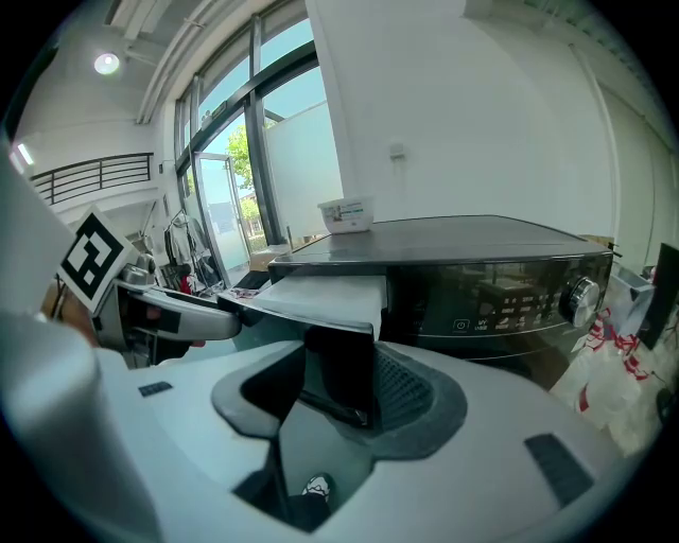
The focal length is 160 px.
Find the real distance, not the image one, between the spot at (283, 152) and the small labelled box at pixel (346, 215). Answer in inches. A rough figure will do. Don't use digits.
fifty-seven inches
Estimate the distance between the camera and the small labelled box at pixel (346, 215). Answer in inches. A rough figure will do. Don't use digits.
sixteen inches
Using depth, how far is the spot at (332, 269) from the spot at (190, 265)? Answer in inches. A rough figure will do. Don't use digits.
one hundred twenty-two inches
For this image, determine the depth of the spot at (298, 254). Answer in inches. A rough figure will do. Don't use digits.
nine inches
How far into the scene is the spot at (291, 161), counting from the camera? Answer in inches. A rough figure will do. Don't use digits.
fifty-three inches
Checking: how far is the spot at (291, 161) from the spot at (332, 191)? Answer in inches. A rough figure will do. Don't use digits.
twenty-one inches
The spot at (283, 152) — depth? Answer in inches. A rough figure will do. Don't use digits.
fifty-two inches
